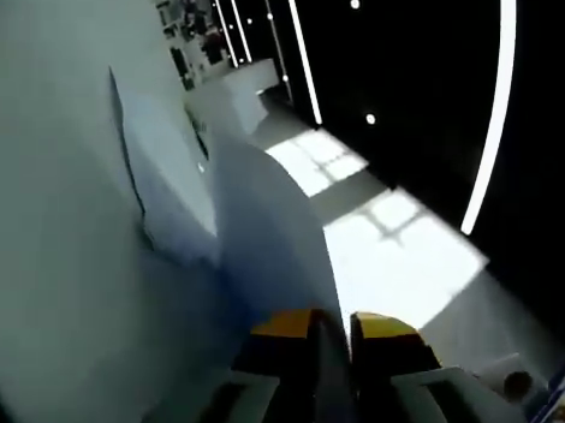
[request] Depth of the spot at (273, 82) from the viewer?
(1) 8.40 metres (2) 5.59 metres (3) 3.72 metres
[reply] (2)
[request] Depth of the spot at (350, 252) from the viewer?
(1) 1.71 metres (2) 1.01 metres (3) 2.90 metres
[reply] (3)
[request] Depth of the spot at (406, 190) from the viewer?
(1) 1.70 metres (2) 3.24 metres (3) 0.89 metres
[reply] (2)
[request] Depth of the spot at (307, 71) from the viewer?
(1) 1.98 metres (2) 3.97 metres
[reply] (2)
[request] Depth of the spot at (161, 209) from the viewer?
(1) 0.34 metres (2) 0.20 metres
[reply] (2)
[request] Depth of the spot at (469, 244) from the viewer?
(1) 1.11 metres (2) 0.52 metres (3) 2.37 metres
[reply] (3)
